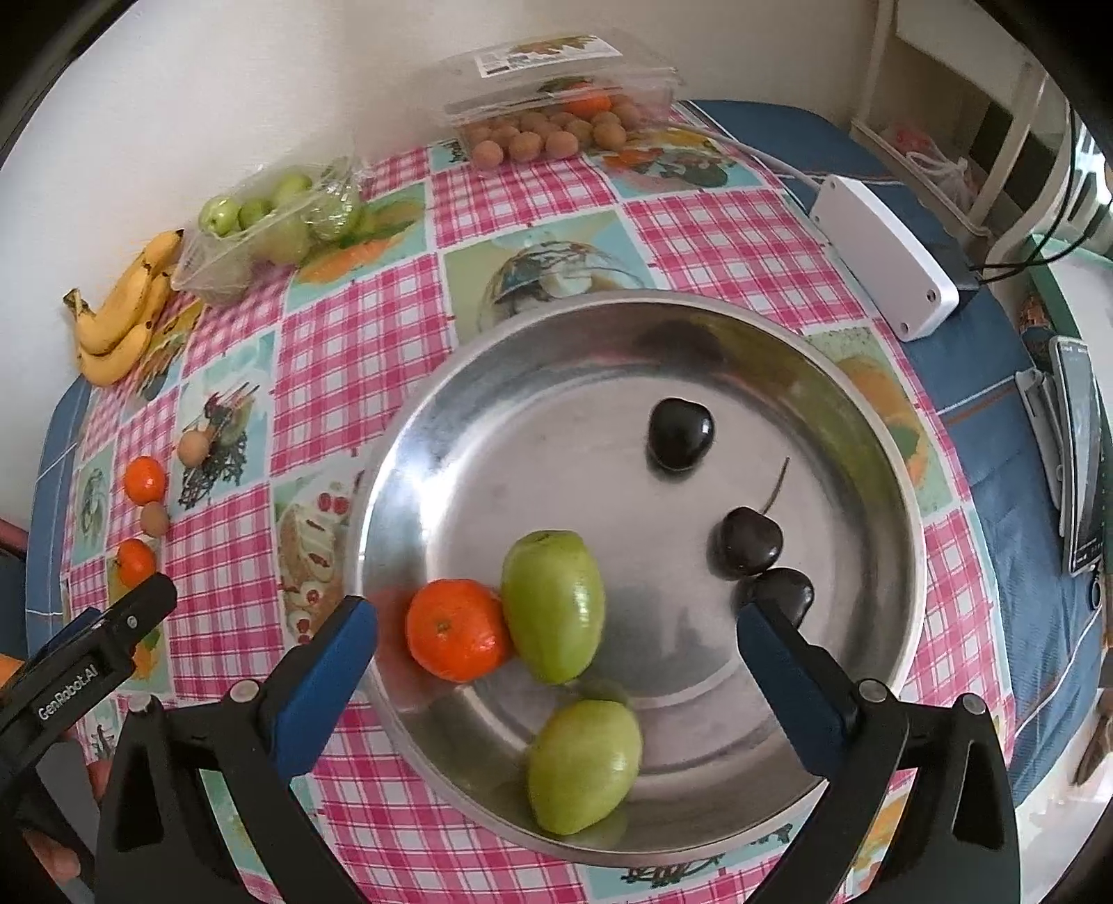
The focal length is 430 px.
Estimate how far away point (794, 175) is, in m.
0.219
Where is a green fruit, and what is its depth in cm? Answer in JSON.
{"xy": [554, 603], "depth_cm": 13.9}
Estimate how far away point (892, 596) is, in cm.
12.9
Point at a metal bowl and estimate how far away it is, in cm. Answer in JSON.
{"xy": [870, 432], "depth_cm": 14.4}
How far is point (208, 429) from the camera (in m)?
0.230
